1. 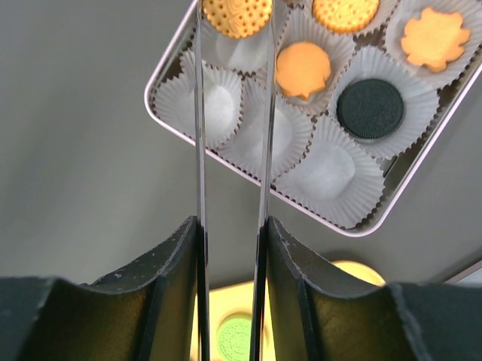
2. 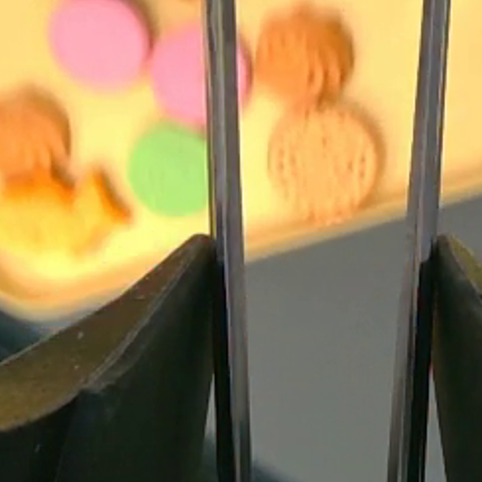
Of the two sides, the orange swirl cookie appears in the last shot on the right.
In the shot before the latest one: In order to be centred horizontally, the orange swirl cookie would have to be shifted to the left.
